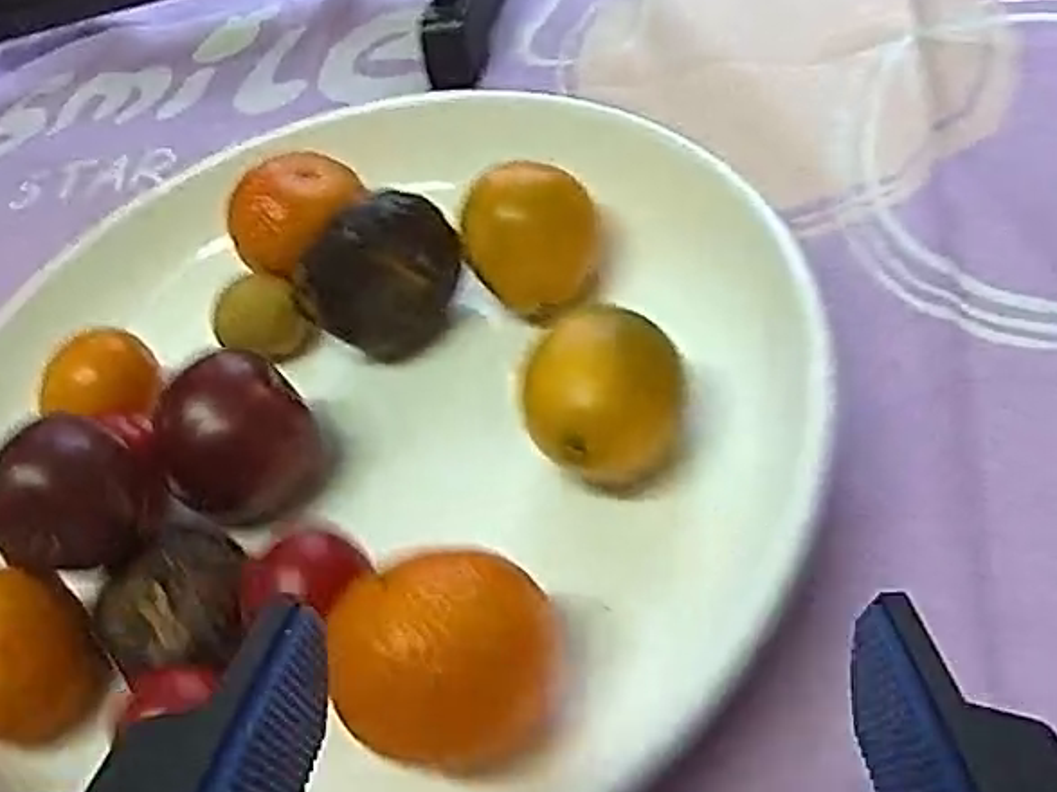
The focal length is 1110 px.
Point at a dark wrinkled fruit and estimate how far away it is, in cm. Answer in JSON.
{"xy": [382, 267], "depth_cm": 28.2}
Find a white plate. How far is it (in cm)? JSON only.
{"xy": [672, 584], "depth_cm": 22.8}
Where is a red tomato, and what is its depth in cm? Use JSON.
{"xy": [312, 567], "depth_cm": 22.2}
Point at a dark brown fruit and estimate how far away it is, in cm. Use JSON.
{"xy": [62, 503], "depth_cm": 22.1}
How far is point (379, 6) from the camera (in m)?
0.445
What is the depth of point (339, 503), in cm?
27.0
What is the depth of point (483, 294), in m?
0.307
